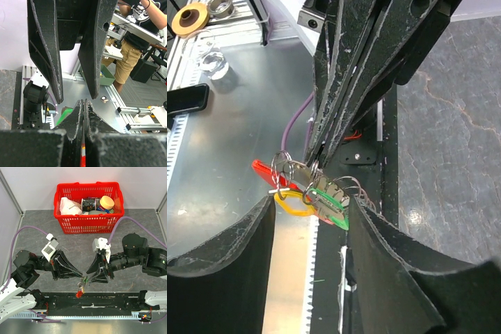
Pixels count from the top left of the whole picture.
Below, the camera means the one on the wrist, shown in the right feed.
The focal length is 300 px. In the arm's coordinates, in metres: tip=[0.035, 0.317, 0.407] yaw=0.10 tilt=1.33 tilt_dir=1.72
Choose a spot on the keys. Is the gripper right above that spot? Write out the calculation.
Keys: pixel (300, 170)
Spot straight below the gripper: (318, 212)
Offset right in the image ~ -0.005 m
Offset up in the image ~ 0.017 m
Image right, in the arm's axes = (cos(yaw), sin(yaw)) = (cos(0.10), sin(0.10)) = (0.995, 0.100)
Image up, in the arm's axes = (-sin(yaw), cos(yaw)) = (-0.100, 0.995)
Move = offset right * image right + offset up * image up = -0.005 * (0.995, 0.100) + 0.017 * (-0.100, 0.995) = (-0.007, 0.016) m
New position = tip + move = (0.035, 0.317) + (-0.007, 0.016) = (0.028, 0.333) m
Distance to move = sqrt((-0.007)**2 + 0.016**2) = 0.017 m
Lined up (within 0.02 m)? 0.017 < 0.02, so yes
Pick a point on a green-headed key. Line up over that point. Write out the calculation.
Green-headed key: pixel (328, 197)
Spot straight below the gripper: (318, 212)
Offset right in the image ~ 0.006 m
Offset up in the image ~ 0.007 m
Image right, in the arm's axes = (cos(yaw), sin(yaw)) = (cos(0.10), sin(0.10)) = (0.995, 0.100)
Image up, in the arm's axes = (-sin(yaw), cos(yaw)) = (-0.100, 0.995)
Move = offset right * image right + offset up * image up = 0.006 * (0.995, 0.100) + 0.007 * (-0.100, 0.995) = (0.005, 0.008) m
New position = tip + move = (0.035, 0.317) + (0.005, 0.008) = (0.040, 0.325) m
Distance to move = sqrt(0.005**2 + 0.008**2) = 0.009 m
Lined up to begin with (within 0.02 m)? 0.009 < 0.02, so yes
